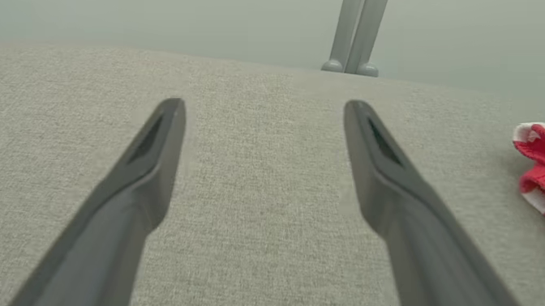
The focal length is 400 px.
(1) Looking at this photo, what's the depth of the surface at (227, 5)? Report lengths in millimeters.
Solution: 666 mm
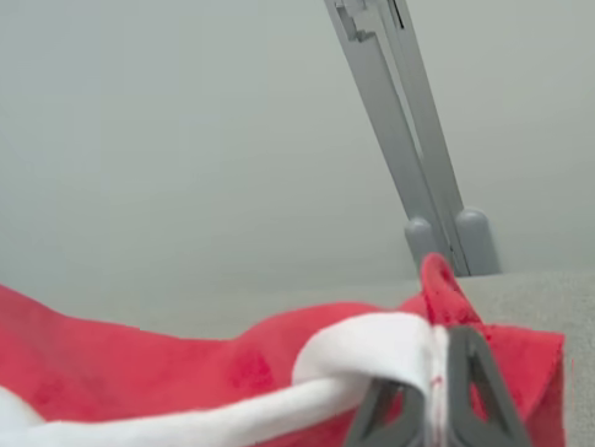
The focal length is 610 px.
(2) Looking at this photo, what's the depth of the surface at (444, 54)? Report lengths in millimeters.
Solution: 638 mm
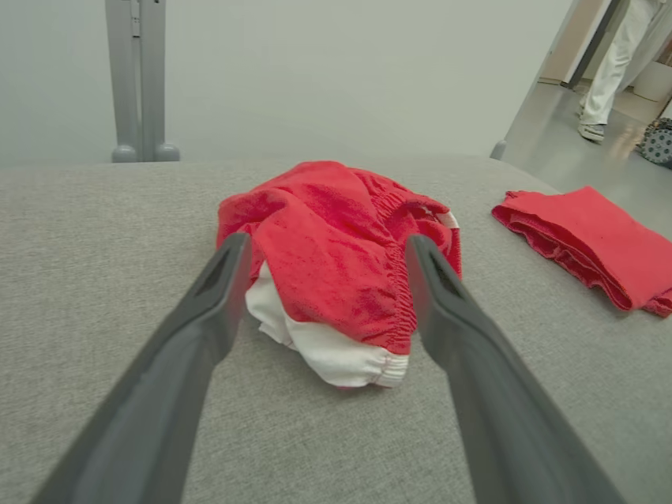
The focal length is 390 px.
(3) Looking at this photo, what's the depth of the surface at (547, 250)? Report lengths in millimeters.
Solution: 393 mm
